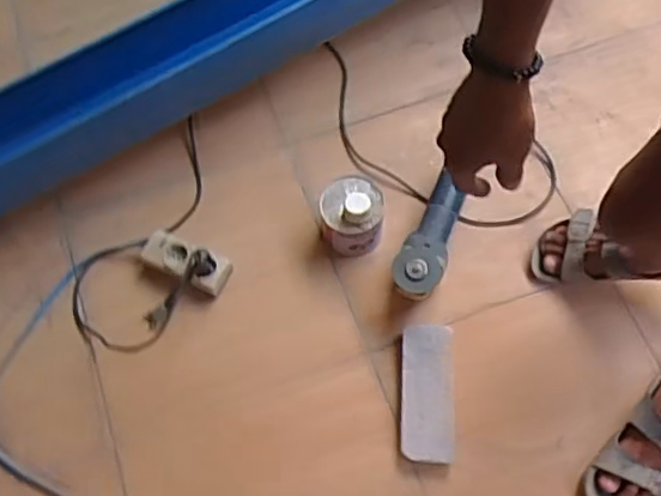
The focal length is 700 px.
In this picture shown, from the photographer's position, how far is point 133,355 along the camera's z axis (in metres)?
0.937

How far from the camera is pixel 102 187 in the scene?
3.658 ft

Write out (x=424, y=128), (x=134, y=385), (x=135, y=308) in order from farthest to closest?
(x=424, y=128) > (x=135, y=308) > (x=134, y=385)

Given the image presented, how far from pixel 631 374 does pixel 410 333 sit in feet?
1.088

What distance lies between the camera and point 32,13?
4.302ft

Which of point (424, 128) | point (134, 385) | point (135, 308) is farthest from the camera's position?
point (424, 128)

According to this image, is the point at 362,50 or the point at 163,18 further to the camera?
the point at 362,50

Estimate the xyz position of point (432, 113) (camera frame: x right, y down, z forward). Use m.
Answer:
(0.171, -0.225, 1.164)

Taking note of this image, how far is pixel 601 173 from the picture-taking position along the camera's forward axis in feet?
3.665

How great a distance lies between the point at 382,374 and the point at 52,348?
49.4cm

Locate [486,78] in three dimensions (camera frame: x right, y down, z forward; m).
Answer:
(0.115, -0.125, 0.513)

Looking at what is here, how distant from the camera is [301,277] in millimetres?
1090

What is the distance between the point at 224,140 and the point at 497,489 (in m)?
0.683

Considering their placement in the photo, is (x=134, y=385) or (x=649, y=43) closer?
(x=134, y=385)

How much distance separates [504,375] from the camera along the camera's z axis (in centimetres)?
101.3

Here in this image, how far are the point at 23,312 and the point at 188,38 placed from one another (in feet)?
1.646

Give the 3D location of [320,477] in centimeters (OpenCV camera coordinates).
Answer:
(-1.4, 31.3, 95.1)

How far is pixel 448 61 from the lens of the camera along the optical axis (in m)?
1.239

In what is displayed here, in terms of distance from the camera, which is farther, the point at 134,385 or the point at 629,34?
the point at 629,34

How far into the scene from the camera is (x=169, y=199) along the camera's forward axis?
1134 mm

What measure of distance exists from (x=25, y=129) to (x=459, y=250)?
0.673 m

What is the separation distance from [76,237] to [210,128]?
27.7 centimetres

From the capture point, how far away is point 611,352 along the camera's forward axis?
103.6cm
